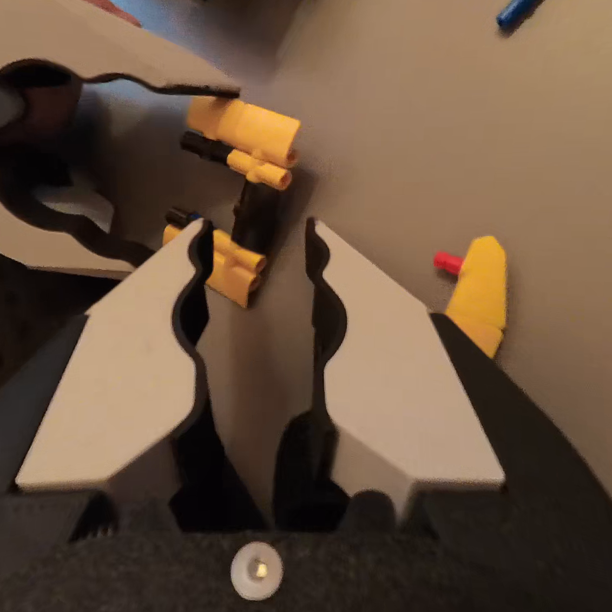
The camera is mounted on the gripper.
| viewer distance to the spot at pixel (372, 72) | 145 millimeters |
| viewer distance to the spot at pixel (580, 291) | 118 millimeters |
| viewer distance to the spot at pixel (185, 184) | 187 millimeters |
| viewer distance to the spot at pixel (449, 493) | 66 millimeters |
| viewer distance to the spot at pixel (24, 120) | 175 millimeters |
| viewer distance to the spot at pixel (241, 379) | 169 millimeters |
